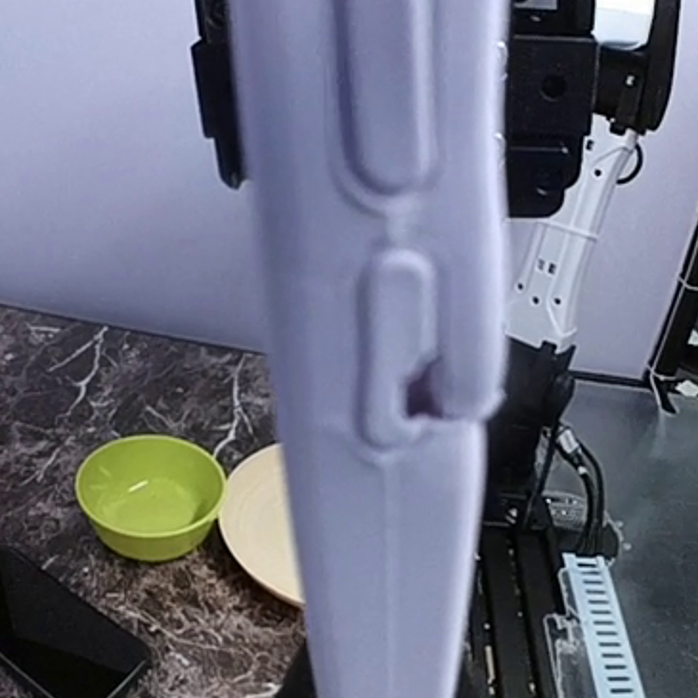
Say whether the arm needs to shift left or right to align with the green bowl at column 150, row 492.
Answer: left
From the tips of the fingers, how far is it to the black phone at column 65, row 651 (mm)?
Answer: 360 millimetres
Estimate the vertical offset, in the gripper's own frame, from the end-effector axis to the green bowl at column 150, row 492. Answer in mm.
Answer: 247 millimetres down
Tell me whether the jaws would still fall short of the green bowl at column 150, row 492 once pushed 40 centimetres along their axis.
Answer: no
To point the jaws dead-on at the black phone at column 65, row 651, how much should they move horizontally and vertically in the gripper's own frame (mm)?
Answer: 195 millimetres to the left and 254 millimetres down
